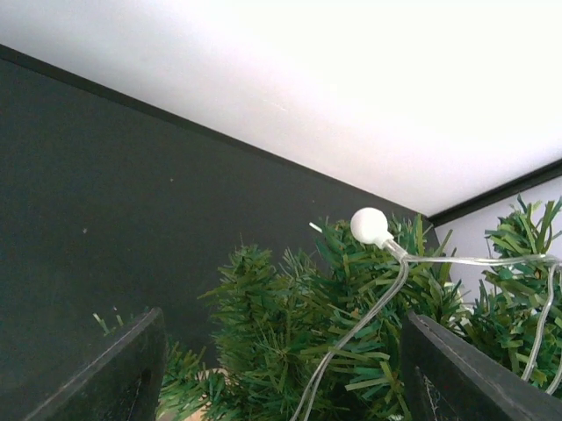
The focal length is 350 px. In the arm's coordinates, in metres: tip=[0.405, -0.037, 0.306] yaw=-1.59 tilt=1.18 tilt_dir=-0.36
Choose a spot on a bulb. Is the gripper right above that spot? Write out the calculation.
Bulb: pixel (370, 224)
Spot straight below the gripper: (60, 407)
Gap right in the picture ~ 0.041 m
Gap up in the picture ~ 0.051 m
Picture right, in the arm's axes = (cos(yaw), sin(yaw)) = (cos(-1.59), sin(-1.59)) = (-0.019, -1.000)
Picture up, in the arm's axes = (-sin(yaw), cos(yaw)) = (1.000, -0.019)
Move = gap right * picture right + gap up * picture up = 0.041 * (-0.019, -1.000) + 0.051 * (1.000, -0.019) = (0.050, -0.042) m
New position = tip + move = (0.405, -0.037) + (0.050, -0.042) = (0.455, -0.079) m
Distance to move = sqrt(0.050**2 + (-0.042)**2) = 0.065 m
Lined up (within 0.02 m)? 0.065 >= 0.02, so no
